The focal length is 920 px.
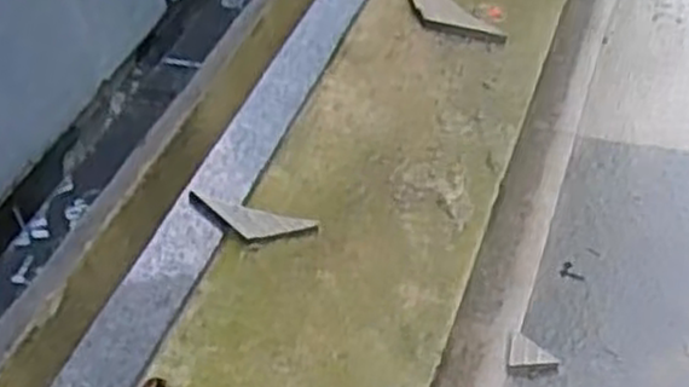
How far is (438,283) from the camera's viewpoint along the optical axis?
123.9 centimetres

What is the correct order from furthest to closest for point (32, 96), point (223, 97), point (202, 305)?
point (32, 96), point (223, 97), point (202, 305)

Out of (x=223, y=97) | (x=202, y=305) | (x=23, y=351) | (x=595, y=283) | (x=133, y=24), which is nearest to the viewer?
(x=23, y=351)

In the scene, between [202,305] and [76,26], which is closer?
[202,305]

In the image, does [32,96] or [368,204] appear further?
[32,96]

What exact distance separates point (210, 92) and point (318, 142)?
0.185m

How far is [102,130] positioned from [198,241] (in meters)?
0.203

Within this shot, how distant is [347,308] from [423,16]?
0.660 meters

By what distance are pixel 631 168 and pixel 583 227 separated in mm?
190

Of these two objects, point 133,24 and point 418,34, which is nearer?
point 418,34

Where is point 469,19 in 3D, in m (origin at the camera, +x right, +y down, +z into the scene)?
(0.222, -0.308, 1.637)

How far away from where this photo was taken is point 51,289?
1.118 meters

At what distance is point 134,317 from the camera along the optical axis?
119.4 centimetres

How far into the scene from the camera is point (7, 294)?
110.1cm

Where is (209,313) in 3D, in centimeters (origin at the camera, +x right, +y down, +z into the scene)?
(-17.7, 15.9, 123.2)

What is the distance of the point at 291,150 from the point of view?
4.763 ft

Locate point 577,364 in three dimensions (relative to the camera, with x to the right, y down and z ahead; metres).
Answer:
(0.391, 0.287, 1.513)

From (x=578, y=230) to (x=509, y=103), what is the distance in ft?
1.222

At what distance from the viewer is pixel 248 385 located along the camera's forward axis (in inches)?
45.25

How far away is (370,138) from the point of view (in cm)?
146.3

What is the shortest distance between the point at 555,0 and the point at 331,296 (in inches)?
29.51

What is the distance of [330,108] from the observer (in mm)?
1519

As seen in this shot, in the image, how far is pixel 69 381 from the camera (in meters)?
1.116
